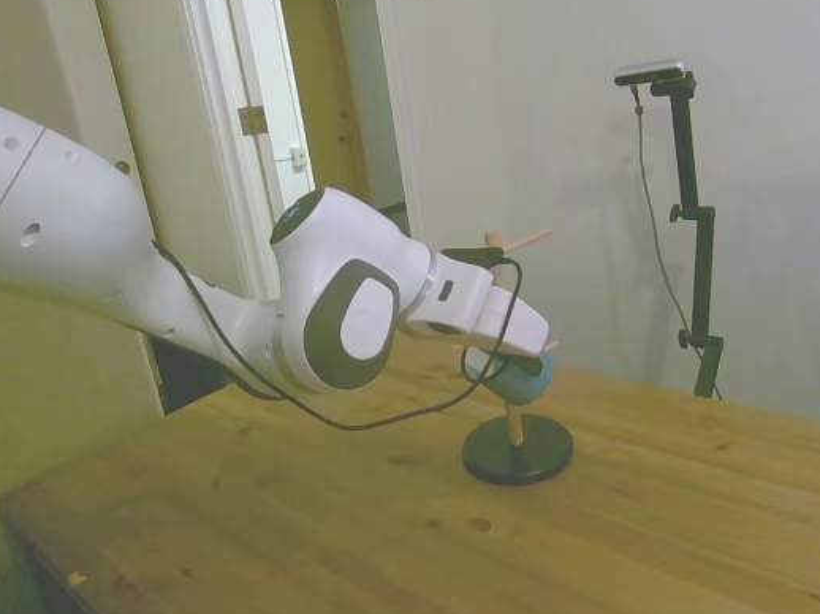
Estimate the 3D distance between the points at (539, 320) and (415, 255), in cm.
13.4
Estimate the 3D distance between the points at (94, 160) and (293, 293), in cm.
18.0
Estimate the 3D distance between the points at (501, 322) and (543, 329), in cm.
4.9
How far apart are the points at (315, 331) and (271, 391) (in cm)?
11.4
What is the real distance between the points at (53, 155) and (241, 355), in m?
0.24
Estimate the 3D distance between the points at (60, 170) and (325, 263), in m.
0.20
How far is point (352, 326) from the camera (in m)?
0.51
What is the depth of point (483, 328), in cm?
57.3
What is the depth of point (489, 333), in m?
0.57
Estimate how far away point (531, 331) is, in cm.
58.9
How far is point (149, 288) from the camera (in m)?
0.51
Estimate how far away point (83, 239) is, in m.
0.40
